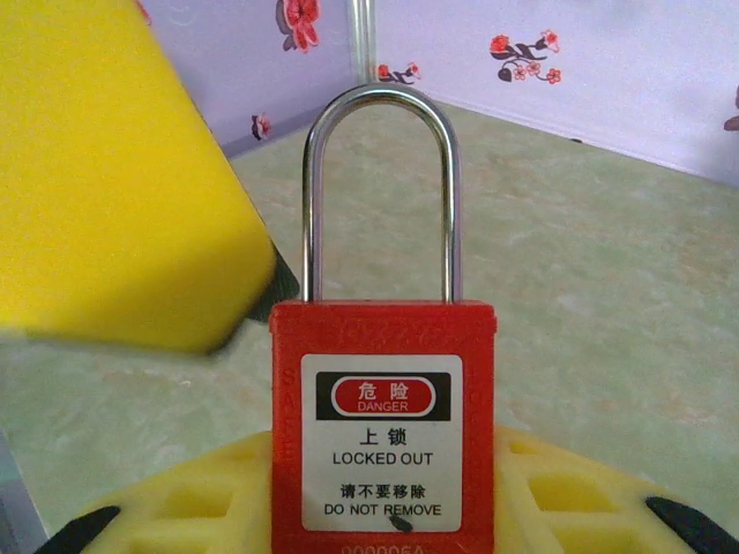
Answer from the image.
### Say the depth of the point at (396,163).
About 60.8 cm

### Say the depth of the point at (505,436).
About 8.2 cm

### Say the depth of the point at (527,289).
About 41.5 cm

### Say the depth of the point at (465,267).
About 44.1 cm

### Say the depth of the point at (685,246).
About 45.1 cm

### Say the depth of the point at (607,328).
About 37.6 cm

